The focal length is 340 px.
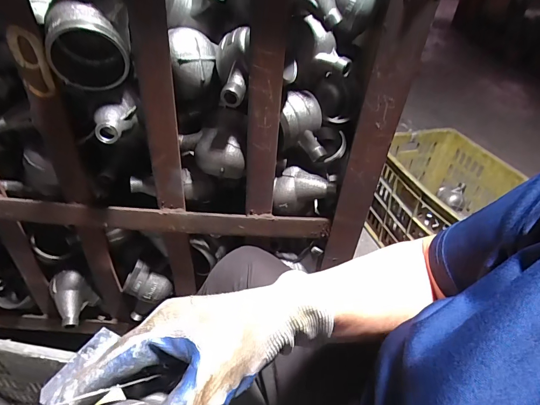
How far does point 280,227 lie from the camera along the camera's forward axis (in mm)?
528

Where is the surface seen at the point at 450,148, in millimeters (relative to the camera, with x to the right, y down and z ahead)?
(642, -190, 1190)

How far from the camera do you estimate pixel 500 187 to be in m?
1.062

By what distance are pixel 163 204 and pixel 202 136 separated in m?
0.126

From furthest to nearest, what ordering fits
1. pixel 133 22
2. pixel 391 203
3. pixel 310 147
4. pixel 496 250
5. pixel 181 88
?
pixel 391 203 > pixel 310 147 > pixel 181 88 > pixel 133 22 > pixel 496 250

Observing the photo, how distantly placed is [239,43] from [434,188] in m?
1.119

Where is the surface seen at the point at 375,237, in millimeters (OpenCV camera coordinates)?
(353, 116, 1127)

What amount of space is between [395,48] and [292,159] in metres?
0.205

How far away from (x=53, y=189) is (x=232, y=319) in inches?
16.82

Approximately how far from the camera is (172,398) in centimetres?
19.7

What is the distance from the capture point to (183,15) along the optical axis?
444 millimetres

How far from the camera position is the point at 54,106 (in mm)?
432

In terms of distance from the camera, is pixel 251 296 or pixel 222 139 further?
pixel 222 139

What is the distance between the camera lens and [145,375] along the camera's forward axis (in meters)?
0.221

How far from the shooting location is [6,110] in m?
0.475

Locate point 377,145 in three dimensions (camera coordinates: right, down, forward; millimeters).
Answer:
(137, -72, 429)

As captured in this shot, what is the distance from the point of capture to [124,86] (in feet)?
1.349

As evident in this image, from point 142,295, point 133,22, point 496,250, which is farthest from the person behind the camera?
point 142,295

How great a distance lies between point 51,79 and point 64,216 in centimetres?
21.1

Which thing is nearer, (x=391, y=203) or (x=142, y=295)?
(x=142, y=295)

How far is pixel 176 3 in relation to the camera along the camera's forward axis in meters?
0.433

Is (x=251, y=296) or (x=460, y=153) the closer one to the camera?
(x=251, y=296)

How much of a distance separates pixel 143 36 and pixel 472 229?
383 mm
